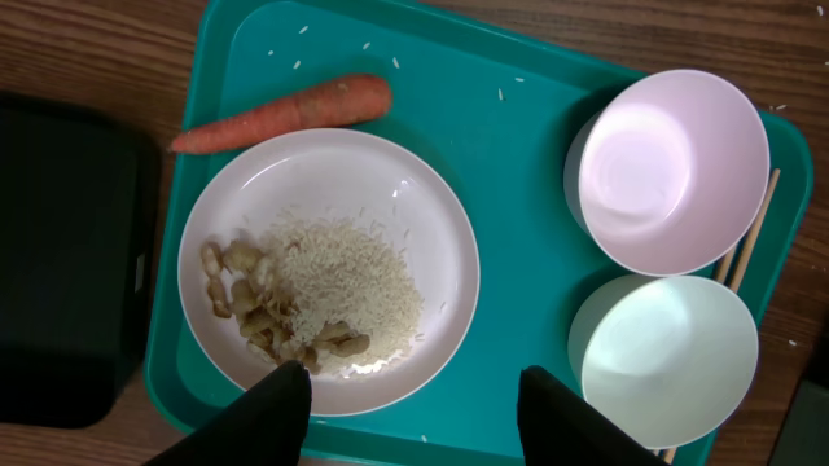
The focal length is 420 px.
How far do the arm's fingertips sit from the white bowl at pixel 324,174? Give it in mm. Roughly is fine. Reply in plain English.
About 190 mm straight-line.
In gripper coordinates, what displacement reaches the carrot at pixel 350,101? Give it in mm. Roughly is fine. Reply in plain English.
Move 36 mm left, 35 mm up and 175 mm forward.
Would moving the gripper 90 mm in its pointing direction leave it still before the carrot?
Yep
